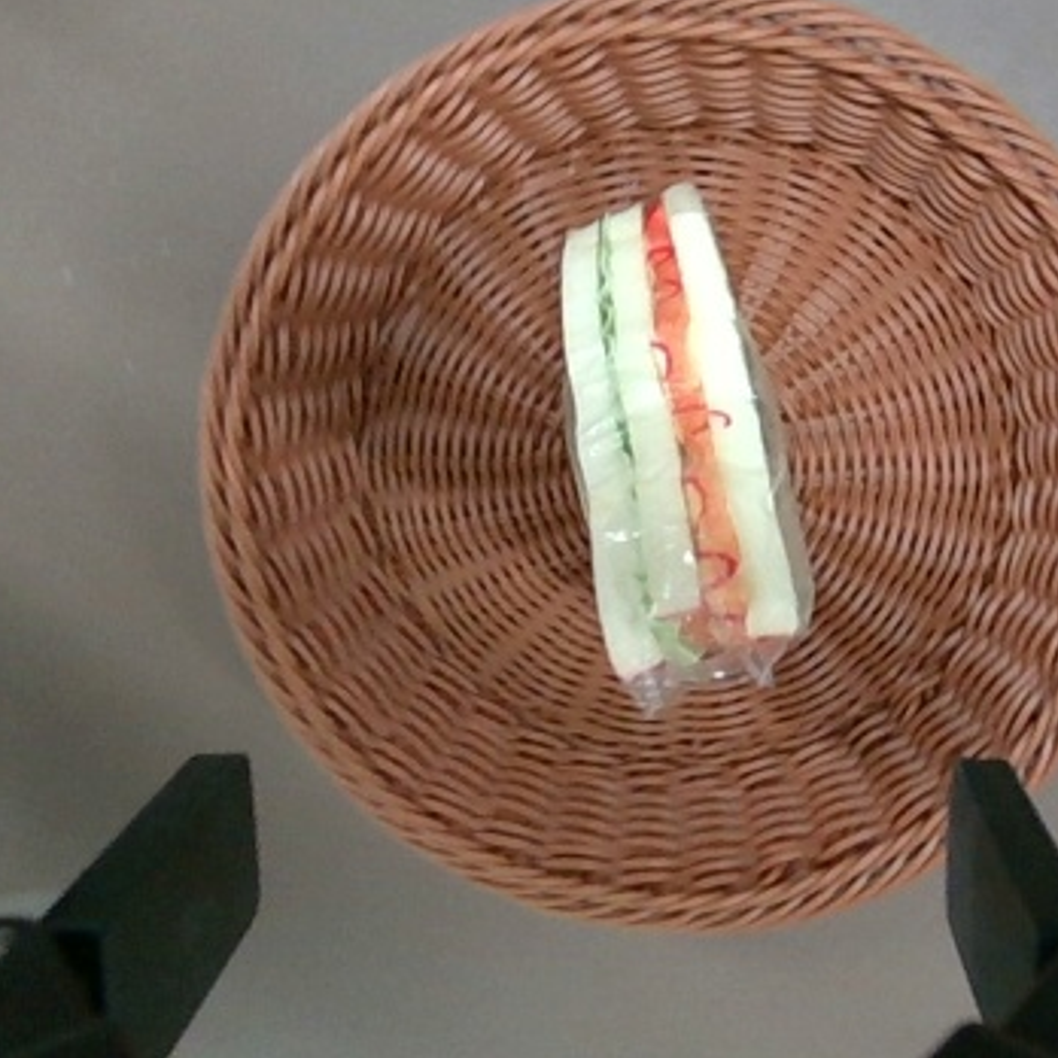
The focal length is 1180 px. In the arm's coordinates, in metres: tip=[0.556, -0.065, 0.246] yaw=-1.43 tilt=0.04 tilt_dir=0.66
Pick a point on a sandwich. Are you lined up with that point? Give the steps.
Sandwich: at (682, 439)
Where the gripper would land: (658, 542)
Offset right in the image ≈ 0.005 m
Offset up in the image ≈ 0.022 m
Image right, in the arm's axes = (cos(yaw), sin(yaw)) = (cos(-1.43), sin(-1.43)) = (0.140, -0.990)
Image up, in the arm's axes = (-sin(yaw), cos(yaw)) = (0.990, 0.140)
Move = offset right × image right + offset up × image up = 0.005 × (0.140, -0.990) + 0.022 × (0.990, 0.140) = (0.022, -0.002) m
New position = tip + move = (0.556, -0.065) + (0.022, -0.002) = (0.578, -0.067) m
Length of the move = √(0.022² + (-0.002)²) = 0.022 m
Lined up (within 0.02 m)? 0.022 ≥ 0.02, so no
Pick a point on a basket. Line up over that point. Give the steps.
Basket: at (390, 567)
Where the gripper would land: (658, 542)
Offset right in the image ≈ -0.098 m
Offset up in the image ≈ -0.036 m
Image right, in the arm's axes = (cos(yaw), sin(yaw)) = (cos(-1.43), sin(-1.43)) = (0.140, -0.990)
Image up, in the arm's axes = (-sin(yaw), cos(yaw)) = (0.990, 0.140)
Move = offset right × image right + offset up × image up = -0.098 × (0.140, -0.990) + (-0.036) × (0.990, 0.140) = (-0.049, 0.092) m
New position = tip + move = (0.556, -0.065) + (-0.049, 0.092) = (0.507, 0.027) m
Length of the move = √((-0.049)² + 0.092²) = 0.104 m
Lined up to begin with (within 0.02 m)? 0.104 ≥ 0.02, so no
